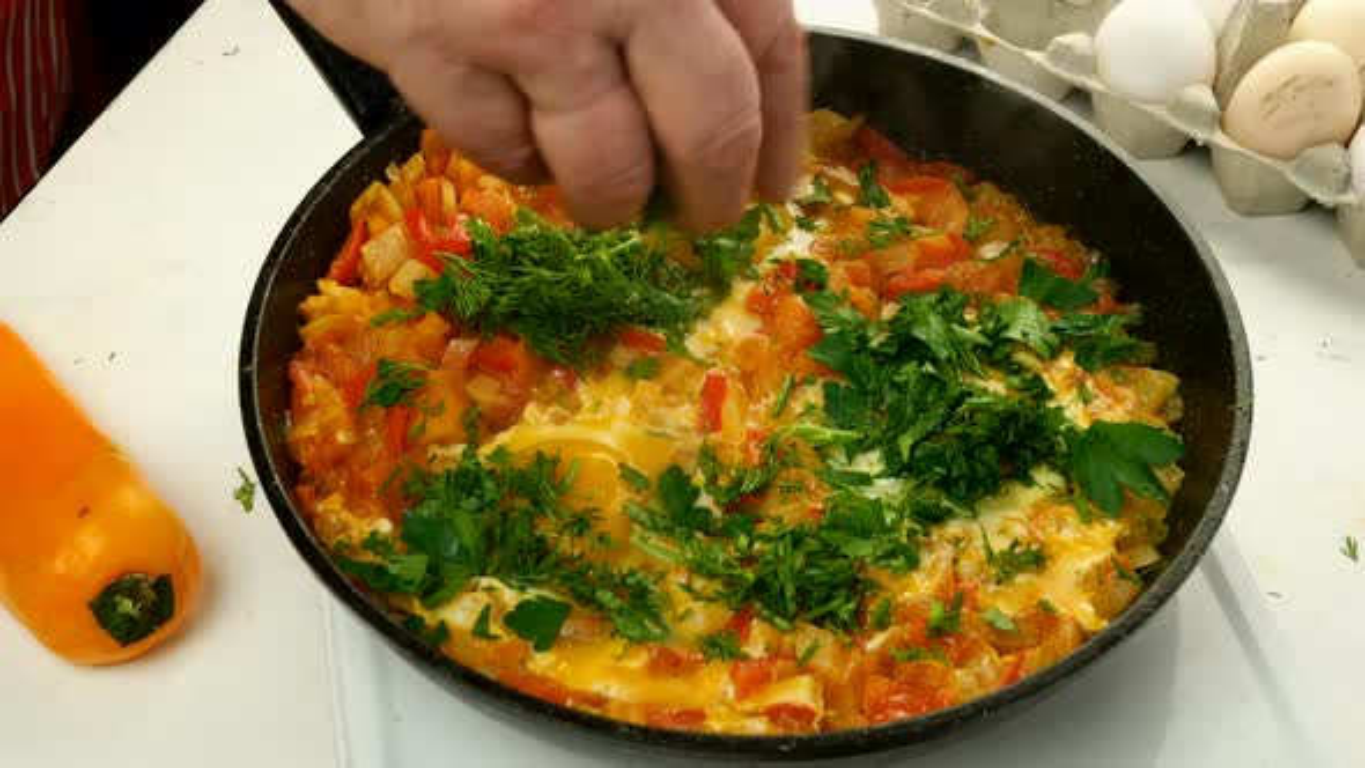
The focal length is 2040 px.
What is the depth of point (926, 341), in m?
0.550
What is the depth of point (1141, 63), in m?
0.646
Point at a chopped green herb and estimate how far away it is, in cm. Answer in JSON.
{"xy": [581, 283], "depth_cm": 56.1}
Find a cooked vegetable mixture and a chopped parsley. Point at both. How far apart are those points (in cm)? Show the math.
Cooked vegetable mixture: at (734, 438), depth ≈ 54.4 cm
Chopped parsley: at (1123, 461), depth ≈ 52.6 cm
Offset in the image plane ≈ 10.0 cm
Depth offset = 54.4 - 52.6 = 1.8 cm
Distance = √(offset in the image plane² + depth offset²) = √(10.0² + 1.8²) = 10.2 cm
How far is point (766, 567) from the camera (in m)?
0.506
